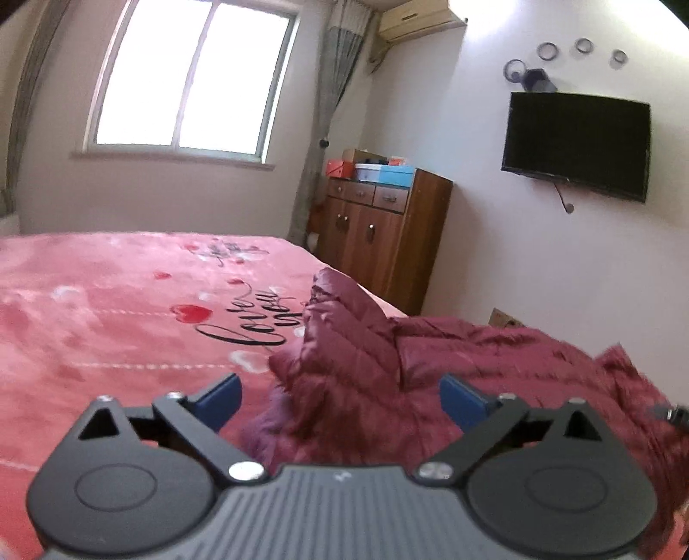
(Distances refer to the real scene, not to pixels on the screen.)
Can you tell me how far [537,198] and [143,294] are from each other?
1.41 meters

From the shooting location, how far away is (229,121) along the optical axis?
193.7cm

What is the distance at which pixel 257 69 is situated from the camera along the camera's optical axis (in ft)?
6.06

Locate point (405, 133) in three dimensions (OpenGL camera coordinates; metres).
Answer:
(0.396, 1.100, -1.835)

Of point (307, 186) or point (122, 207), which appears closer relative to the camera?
point (122, 207)

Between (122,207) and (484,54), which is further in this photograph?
(122,207)

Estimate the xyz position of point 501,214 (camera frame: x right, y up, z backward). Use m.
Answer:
(0.717, 0.419, -1.309)

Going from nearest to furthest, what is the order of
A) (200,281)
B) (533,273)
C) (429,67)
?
(200,281) → (533,273) → (429,67)

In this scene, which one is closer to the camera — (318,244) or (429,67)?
(429,67)

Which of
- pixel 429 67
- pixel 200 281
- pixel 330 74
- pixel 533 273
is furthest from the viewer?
pixel 330 74

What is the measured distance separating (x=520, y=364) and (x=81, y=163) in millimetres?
2463

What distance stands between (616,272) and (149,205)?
253.9cm

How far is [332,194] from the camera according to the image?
6.775 ft

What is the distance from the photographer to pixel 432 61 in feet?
5.07

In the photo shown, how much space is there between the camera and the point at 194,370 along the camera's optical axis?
39.3 centimetres

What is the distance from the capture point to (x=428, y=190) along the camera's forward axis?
1.48 meters

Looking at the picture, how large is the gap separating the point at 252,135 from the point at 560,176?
198.4 centimetres

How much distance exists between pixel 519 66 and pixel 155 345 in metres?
1.77

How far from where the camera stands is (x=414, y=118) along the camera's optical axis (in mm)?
1753

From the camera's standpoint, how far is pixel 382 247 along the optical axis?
5.389ft

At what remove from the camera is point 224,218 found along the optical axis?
210.5 cm

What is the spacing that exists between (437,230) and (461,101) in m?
0.76

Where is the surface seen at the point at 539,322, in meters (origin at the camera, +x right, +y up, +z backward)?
(0.811, -0.063, -1.163)
